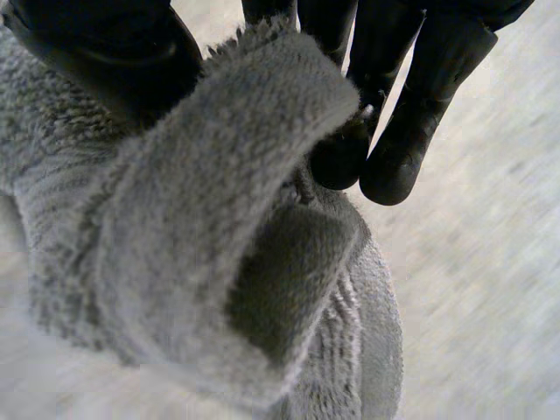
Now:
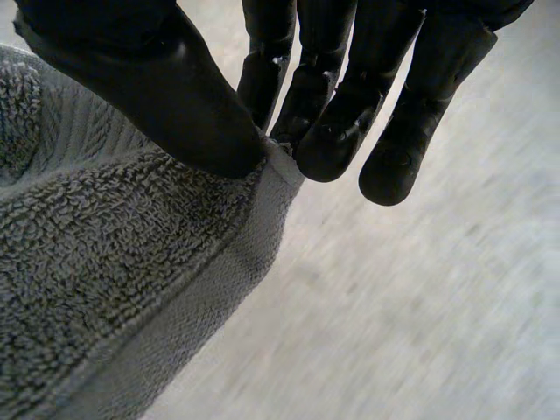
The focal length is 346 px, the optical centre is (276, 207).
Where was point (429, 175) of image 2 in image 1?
[474, 113]
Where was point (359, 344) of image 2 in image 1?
[397, 271]
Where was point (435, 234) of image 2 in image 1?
[476, 171]
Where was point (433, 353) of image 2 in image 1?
[467, 283]
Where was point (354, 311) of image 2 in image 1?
[393, 241]
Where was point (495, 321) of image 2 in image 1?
[531, 256]
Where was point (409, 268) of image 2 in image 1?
[448, 203]
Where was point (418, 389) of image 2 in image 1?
[451, 313]
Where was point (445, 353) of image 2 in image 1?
[479, 282]
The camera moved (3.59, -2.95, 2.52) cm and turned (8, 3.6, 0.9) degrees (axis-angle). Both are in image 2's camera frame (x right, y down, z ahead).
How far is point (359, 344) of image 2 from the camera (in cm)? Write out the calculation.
In image 1: (397, 271)
Lens distortion: small
Corrected for the turn = (397, 271) rotated by (-8, -3.6, -0.9) degrees = (378, 319)
Shift in y = 319 - 344 = -25 px
Pixels from centre = 319 - 207 = 112 px
Depth = (focal length * move down - pixels from centre * move ahead) / shift = (346 * (-2.95) - 112 * 2.52) / (-25) = (-1020.7 - 282.24) / (-25) = -1302.94 / (-25) = 52.1 cm
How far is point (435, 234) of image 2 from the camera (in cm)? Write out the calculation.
In image 1: (476, 171)
Lens distortion: small
Corrected for the turn = (476, 171) rotated by (-8, -3.6, -0.9) degrees = (447, 217)
Shift in y = 217 - 234 = -17 px
Pixels from centre = 217 - 207 = 10 px
Depth = (focal length * move down - pixels from centre * move ahead) / shift = (346 * (-2.95) - 10 * 2.52) / (-17) = (-1020.7 - 25.2) / (-17) = -1045.9 / (-17) = 61.5 cm
